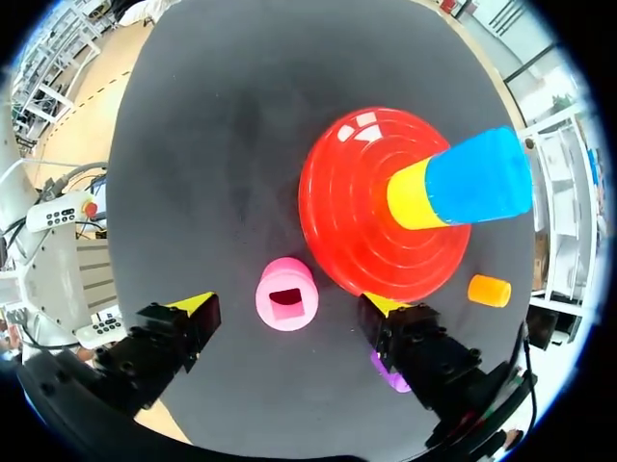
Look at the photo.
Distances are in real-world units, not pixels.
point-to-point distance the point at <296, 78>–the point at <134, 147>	182 mm
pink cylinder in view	true
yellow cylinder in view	true
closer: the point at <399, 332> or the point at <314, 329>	the point at <399, 332>
